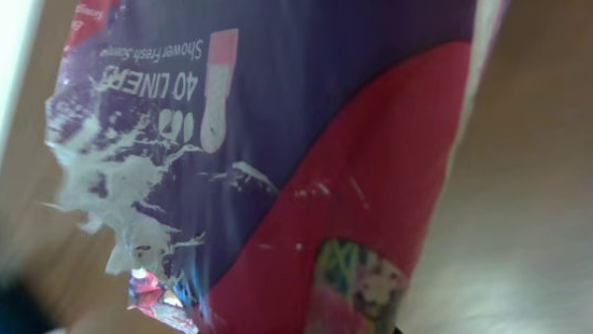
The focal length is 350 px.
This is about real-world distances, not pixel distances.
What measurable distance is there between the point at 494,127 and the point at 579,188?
38 millimetres

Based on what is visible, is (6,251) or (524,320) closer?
(524,320)

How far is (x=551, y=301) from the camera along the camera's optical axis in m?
0.153

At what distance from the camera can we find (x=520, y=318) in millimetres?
160

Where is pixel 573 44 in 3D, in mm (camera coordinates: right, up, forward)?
(102, 45, 131)

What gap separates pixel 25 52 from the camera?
0.871 ft

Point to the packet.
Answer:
(298, 152)

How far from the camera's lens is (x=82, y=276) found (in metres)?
0.314

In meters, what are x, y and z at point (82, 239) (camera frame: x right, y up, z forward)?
(-0.189, -0.064, 0.301)

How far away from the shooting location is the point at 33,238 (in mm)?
339

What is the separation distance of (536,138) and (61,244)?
1.216 ft

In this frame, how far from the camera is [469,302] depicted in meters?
0.168

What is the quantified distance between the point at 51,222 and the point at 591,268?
39.0 cm

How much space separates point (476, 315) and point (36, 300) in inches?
16.41

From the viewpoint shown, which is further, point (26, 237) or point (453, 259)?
point (26, 237)

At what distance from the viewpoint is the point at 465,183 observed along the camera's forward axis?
157 millimetres

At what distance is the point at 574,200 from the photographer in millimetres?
142

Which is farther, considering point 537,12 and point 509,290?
point 509,290
